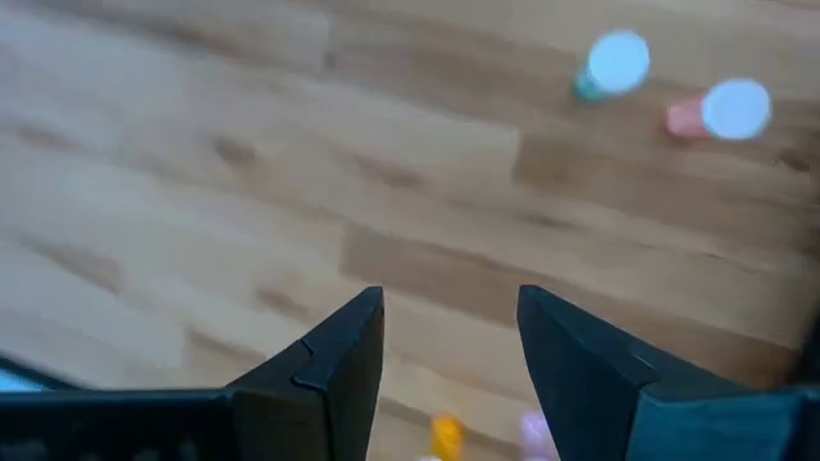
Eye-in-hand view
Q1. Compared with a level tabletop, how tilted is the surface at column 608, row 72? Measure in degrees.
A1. 1

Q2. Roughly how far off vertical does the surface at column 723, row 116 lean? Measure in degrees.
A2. 87

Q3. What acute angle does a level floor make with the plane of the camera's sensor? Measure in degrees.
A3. 17

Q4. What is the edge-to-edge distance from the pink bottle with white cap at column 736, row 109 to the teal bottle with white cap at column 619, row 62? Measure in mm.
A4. 28

